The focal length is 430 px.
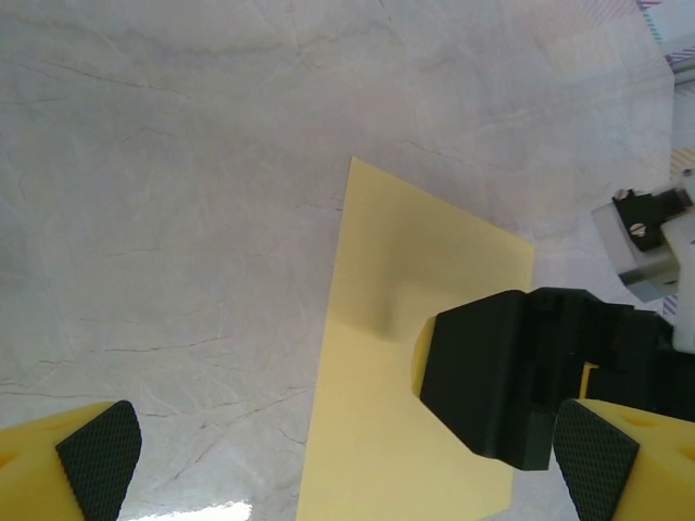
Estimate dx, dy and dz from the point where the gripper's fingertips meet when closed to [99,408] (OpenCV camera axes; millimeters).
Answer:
(-49, -6, -9)

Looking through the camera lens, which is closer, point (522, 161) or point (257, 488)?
point (257, 488)

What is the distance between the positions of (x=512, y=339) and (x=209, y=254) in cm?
11.4

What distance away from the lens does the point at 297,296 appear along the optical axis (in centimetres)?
18.7

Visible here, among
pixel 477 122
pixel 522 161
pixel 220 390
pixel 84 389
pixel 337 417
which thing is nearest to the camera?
pixel 84 389

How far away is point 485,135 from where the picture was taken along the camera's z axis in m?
0.288

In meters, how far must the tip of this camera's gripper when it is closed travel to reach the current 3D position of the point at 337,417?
0.115

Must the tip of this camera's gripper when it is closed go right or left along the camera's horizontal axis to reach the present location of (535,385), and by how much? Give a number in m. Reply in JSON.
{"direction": "right", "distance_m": 0.064}

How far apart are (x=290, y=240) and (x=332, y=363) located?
0.202ft

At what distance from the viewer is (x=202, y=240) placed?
15.9cm

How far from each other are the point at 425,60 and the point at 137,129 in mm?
172

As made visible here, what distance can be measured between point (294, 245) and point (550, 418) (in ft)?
0.382

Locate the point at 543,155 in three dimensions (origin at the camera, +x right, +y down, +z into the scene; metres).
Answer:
(0.165, -0.087, 0.345)

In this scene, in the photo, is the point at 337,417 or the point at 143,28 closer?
the point at 143,28

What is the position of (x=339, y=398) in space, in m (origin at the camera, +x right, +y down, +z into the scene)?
(-0.001, 0.065, 0.203)

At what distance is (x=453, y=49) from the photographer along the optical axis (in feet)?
0.866

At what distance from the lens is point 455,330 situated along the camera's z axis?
0.173m

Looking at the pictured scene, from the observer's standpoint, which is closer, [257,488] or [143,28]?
[143,28]

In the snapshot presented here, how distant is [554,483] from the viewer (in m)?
0.357

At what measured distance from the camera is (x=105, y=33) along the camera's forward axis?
13.8 cm

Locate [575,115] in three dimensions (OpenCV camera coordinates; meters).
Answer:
(0.214, -0.134, 0.388)

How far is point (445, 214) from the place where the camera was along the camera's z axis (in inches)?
10.14

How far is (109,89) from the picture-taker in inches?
5.45

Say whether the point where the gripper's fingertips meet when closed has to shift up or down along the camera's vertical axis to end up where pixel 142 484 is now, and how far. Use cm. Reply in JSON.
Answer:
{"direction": "down", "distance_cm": 4.1}

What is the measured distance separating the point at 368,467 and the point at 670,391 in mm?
137

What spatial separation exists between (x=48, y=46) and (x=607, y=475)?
17.9cm

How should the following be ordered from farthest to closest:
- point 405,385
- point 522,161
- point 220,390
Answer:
point 522,161 > point 405,385 > point 220,390
